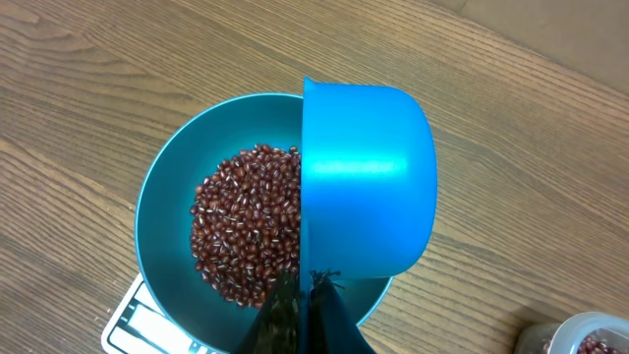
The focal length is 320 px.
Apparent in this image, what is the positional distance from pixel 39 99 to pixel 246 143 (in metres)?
0.227

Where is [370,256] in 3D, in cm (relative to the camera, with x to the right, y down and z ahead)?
(2.0, 2.7, 10.8)

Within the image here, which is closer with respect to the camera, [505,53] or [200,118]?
[200,118]

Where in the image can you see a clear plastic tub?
[590, 338]

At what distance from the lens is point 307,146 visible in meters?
0.100

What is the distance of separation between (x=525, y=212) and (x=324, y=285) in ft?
1.063

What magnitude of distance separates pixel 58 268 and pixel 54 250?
0.055ft

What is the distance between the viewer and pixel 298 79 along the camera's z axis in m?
0.341

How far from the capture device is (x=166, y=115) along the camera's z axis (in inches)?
12.47

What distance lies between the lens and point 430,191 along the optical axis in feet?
0.346

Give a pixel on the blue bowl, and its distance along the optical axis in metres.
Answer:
[157,226], 0.210 metres

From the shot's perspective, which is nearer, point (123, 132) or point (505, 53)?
point (123, 132)

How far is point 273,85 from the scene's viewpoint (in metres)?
0.337

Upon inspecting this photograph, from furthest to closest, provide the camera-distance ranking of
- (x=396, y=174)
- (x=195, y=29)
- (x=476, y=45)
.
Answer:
1. (x=476, y=45)
2. (x=195, y=29)
3. (x=396, y=174)

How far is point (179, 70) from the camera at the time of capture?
1.088 feet

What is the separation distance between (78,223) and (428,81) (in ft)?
1.237

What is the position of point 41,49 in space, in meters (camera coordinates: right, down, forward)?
(-0.276, -0.129, 0.323)

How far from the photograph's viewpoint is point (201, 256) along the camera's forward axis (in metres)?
0.235

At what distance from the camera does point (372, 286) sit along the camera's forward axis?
0.203 m

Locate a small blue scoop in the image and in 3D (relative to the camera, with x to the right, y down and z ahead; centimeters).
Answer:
[369,182], at (1.8, 0.2, 10.1)
